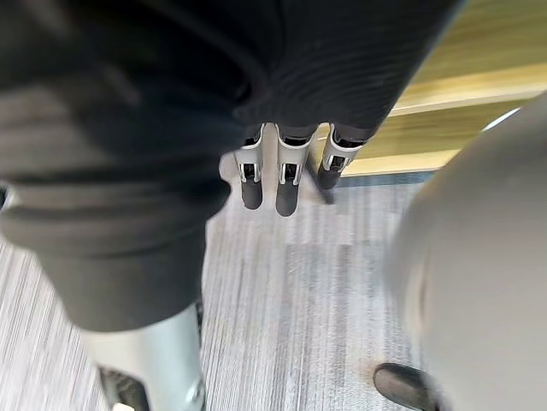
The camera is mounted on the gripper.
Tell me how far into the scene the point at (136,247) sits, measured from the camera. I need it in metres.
I'd estimate 0.049 metres.
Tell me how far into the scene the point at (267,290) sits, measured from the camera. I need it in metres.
I'd estimate 0.645 metres.
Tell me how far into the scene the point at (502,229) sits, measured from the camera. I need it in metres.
I'd estimate 0.113 metres.
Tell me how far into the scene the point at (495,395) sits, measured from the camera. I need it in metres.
I'd estimate 0.115 metres.
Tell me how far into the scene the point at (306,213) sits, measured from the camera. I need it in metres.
I'd estimate 0.651 metres.
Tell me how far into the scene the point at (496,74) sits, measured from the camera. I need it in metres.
I'd estimate 0.279 metres.
